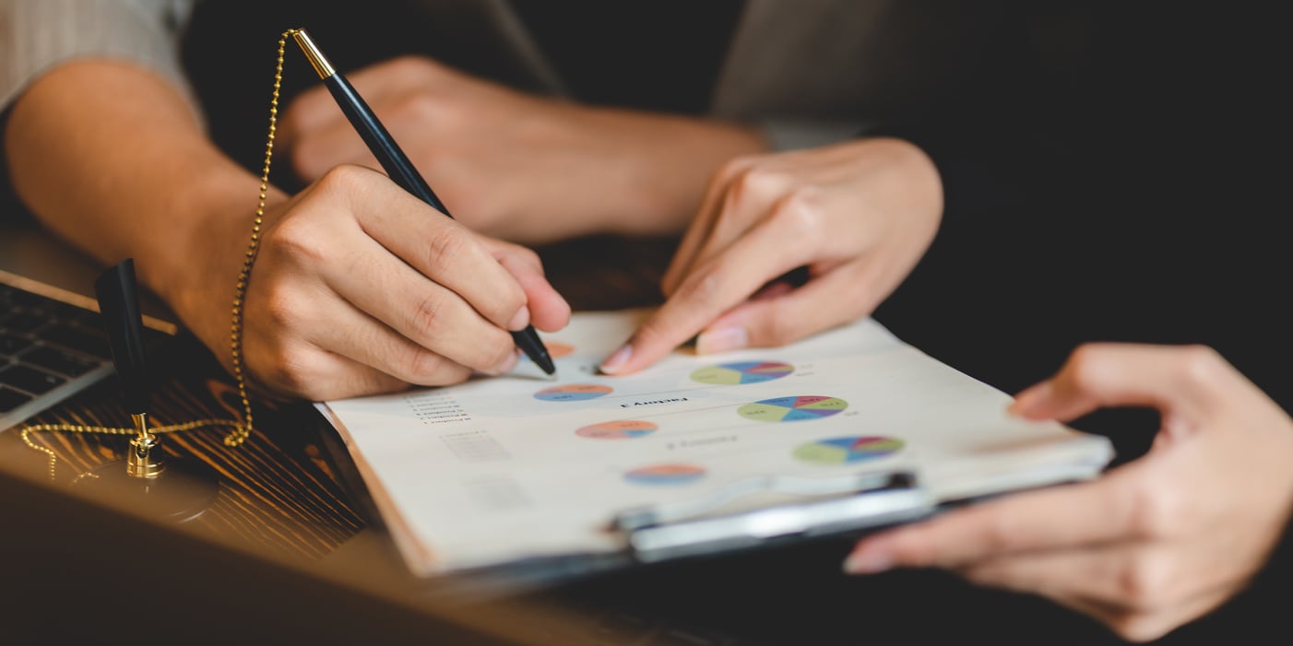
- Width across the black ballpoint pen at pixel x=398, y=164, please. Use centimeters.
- About 0.9 cm.
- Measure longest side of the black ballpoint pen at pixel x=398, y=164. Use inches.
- About 6.1 in.
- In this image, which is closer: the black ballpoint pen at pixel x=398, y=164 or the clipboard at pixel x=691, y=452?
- The clipboard.
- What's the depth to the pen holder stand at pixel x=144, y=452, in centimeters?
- About 40.9 cm.
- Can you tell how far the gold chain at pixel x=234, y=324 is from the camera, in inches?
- About 17.9 in.
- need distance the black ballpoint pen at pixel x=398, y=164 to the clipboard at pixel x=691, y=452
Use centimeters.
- About 15.7 cm.
